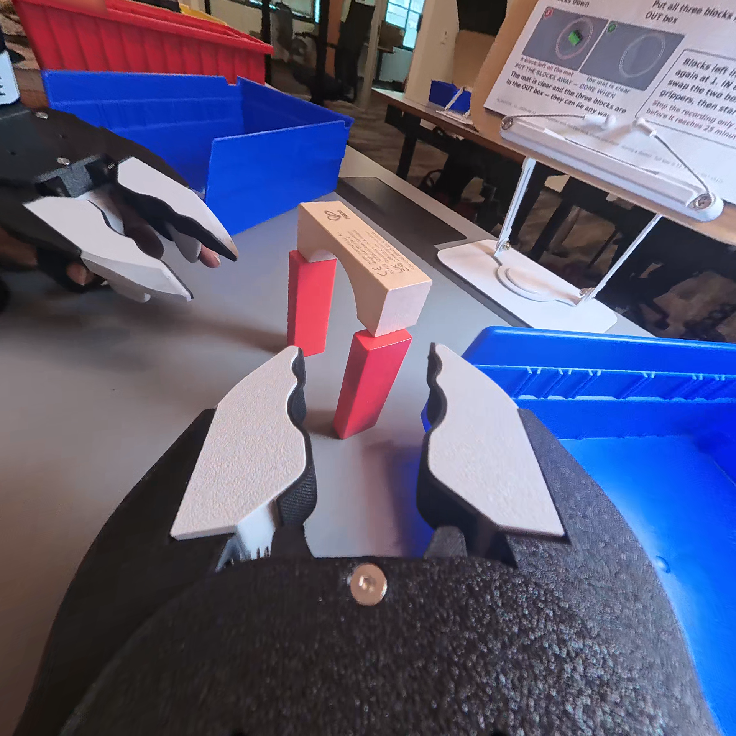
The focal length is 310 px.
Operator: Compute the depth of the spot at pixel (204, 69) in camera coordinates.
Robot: 24.7 inches
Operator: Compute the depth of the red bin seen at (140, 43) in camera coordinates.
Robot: 21.9 inches
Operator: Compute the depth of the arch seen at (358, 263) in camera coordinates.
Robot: 5.9 inches
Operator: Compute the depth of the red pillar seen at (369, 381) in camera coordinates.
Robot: 7.0 inches
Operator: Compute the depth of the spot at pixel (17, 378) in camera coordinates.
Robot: 7.8 inches
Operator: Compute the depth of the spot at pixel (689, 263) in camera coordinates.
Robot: 47.8 inches
